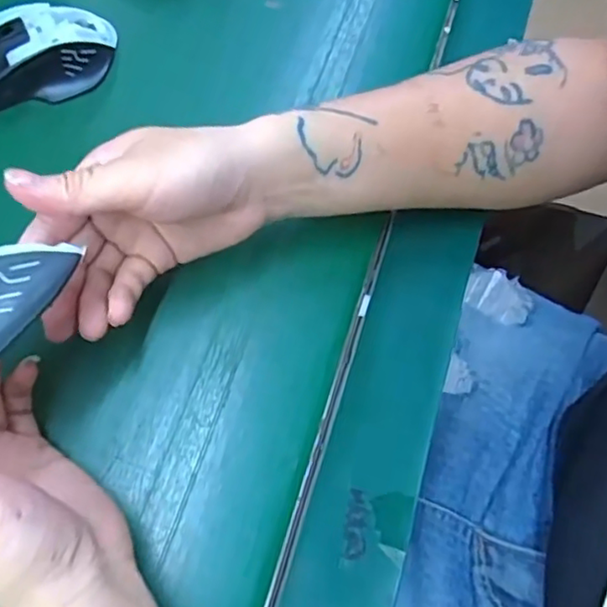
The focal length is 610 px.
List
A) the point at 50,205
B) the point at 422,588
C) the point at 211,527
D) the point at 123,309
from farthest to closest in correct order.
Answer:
the point at 422,588
the point at 211,527
the point at 123,309
the point at 50,205

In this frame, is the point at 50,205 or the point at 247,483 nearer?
the point at 50,205

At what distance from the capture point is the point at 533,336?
0.503 m

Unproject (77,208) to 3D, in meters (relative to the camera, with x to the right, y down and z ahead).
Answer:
(-0.100, -0.042, 0.250)

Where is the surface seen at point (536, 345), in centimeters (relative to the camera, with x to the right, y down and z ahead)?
(16.6, 2.6, 49.9)

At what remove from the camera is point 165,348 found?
1.094 feet

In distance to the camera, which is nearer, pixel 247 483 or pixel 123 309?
pixel 123 309

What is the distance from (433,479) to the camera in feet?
1.553

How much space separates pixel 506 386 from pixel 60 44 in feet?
1.297

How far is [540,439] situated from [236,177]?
1.009 feet

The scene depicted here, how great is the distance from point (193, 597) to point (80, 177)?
0.668 feet

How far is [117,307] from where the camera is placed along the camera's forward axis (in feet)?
0.911

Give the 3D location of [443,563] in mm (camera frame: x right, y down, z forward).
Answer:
(86, 170, 451)

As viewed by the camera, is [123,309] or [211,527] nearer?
[123,309]

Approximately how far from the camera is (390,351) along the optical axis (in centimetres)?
35.7

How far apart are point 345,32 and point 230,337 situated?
243 mm

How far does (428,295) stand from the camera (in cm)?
37.2

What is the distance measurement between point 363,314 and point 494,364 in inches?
6.60

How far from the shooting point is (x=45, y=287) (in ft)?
0.753

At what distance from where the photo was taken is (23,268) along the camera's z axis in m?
0.227

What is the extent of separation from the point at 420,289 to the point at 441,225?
0.040 meters

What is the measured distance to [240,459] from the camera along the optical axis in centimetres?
32.2

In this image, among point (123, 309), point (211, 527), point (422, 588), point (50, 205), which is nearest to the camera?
point (50, 205)
